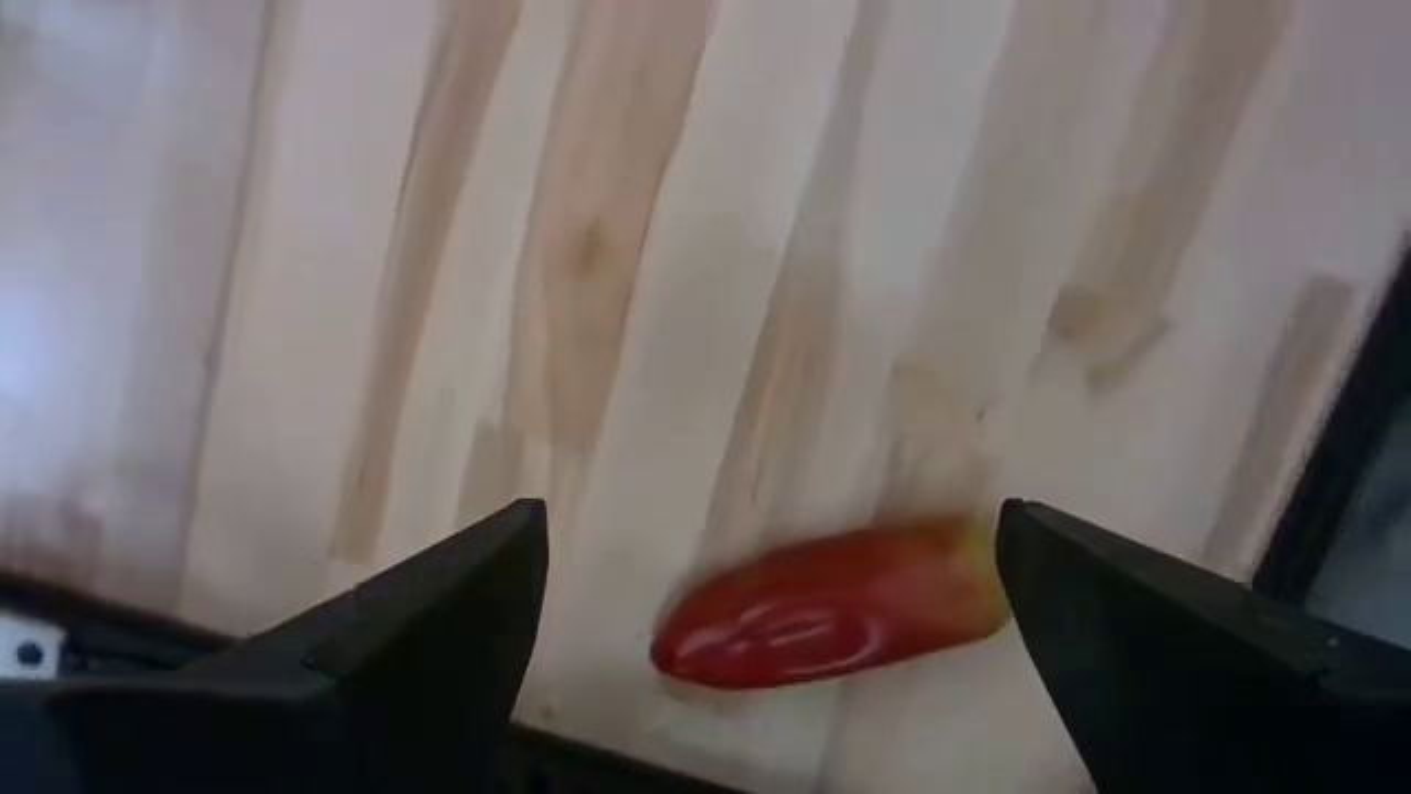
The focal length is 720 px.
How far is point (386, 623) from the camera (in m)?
0.067
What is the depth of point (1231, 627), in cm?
6.6
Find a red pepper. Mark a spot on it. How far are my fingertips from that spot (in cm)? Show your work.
Where the fingertips would meet: at (777, 528), depth ~ 11.0 cm
Red pepper: at (830, 625), depth ~ 22.5 cm
Ahead = object depth - fingertip depth = 22.5 - 11.0 = 11.5 cm
Right of the fingertips ~ 2.7 cm
Down from the fingertips ~ 5.1 cm
Straight-line distance = sqrt(ahead**2 + right**2 + down**2) = sqrt(11.5**2 + 2.7**2 + 5.1**2) = 12.9 cm
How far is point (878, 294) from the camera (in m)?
0.236
